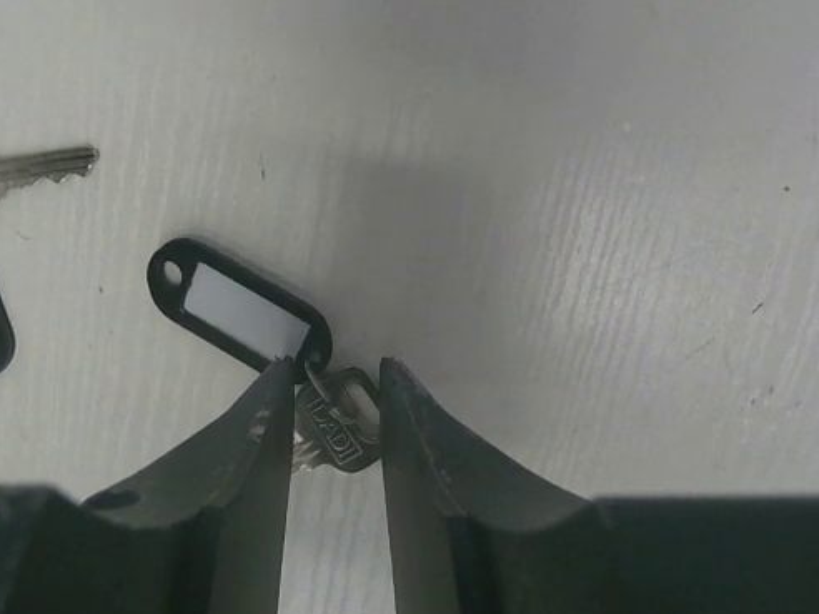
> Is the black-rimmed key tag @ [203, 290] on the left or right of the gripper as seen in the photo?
Left.
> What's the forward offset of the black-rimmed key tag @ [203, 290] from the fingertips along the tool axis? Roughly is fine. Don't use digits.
Nineteen millimetres.
